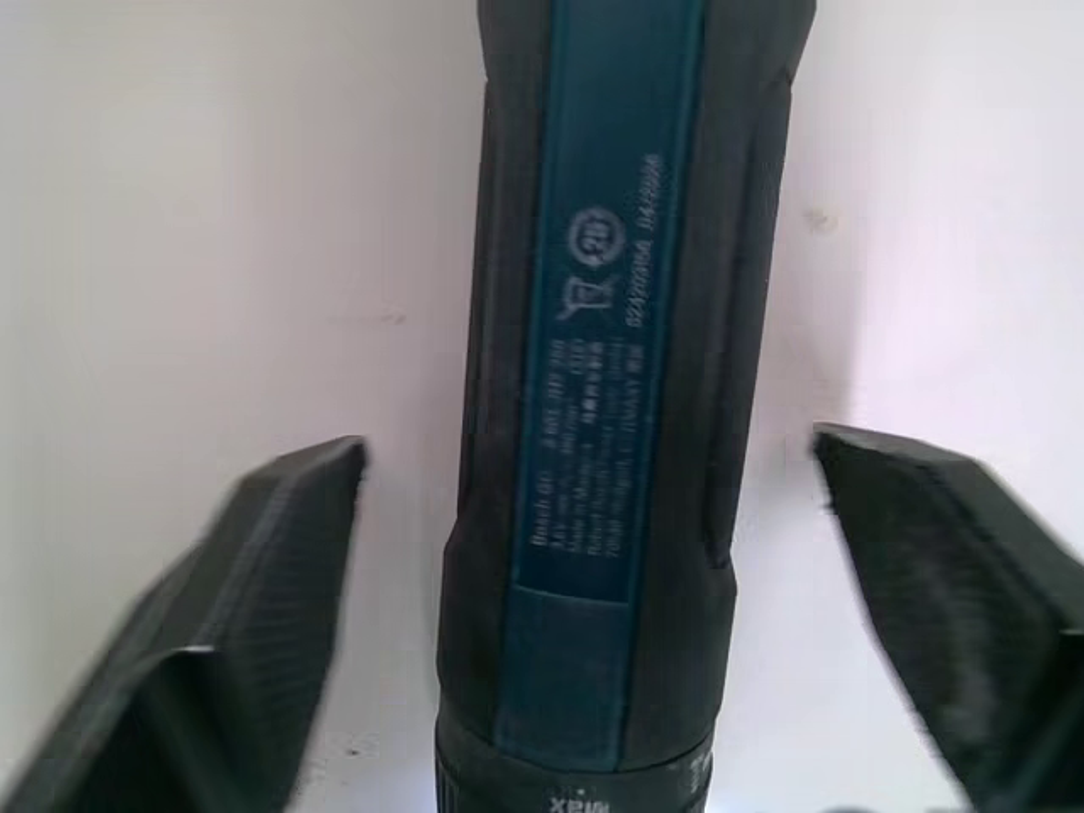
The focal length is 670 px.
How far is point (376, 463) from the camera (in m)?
0.10
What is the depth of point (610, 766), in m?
0.08
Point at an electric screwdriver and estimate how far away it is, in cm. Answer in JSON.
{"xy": [634, 139], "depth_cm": 6.7}
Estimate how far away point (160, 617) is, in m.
0.06
